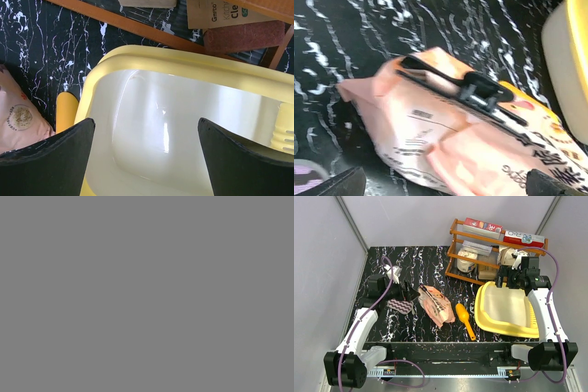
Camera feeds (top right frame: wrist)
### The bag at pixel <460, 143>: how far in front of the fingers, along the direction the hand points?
7.1 centimetres

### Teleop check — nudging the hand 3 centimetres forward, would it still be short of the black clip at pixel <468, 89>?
yep

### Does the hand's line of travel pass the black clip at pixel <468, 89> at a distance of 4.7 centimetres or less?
yep

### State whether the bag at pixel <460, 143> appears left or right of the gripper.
right

